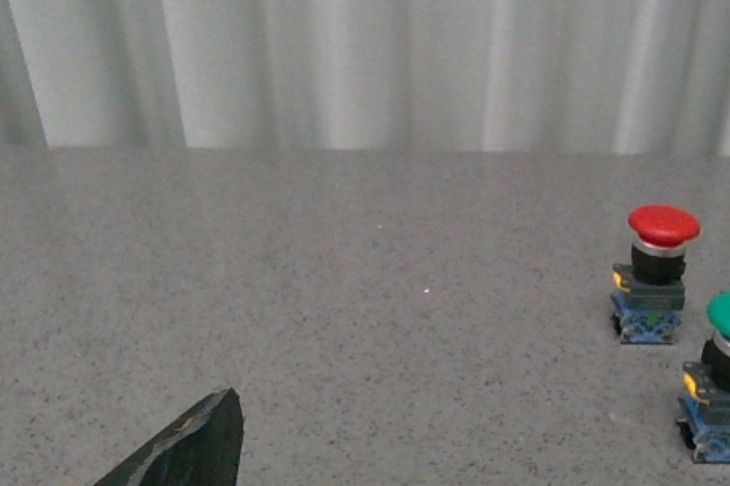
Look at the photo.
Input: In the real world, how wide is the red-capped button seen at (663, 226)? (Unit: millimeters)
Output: Approx. 36 mm.
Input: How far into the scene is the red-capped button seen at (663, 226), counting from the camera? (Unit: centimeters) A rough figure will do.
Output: Approx. 34 cm.
